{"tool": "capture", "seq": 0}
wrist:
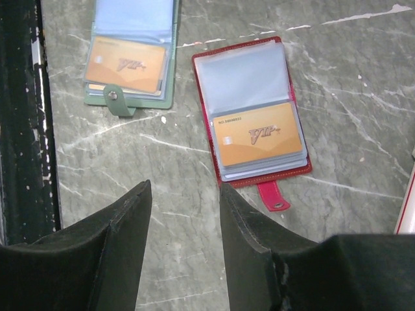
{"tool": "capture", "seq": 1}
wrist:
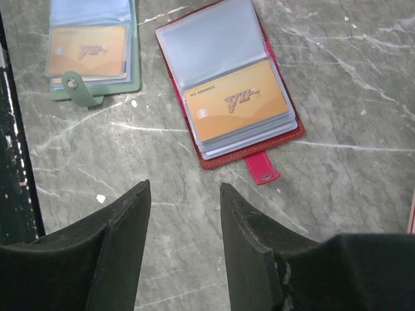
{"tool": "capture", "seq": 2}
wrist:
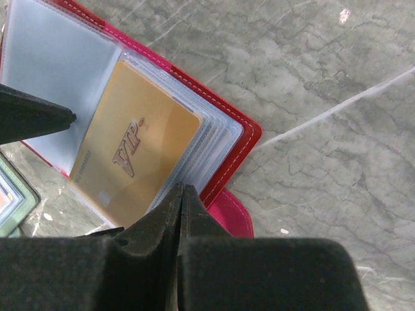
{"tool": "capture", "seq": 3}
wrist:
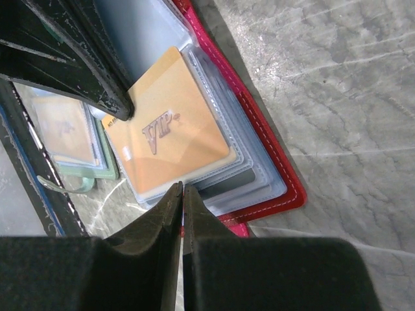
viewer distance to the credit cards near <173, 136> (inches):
5.6
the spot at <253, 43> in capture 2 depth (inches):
5.2
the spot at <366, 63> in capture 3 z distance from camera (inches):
3.9
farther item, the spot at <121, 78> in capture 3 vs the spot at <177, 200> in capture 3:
spot at <121, 78> in capture 3
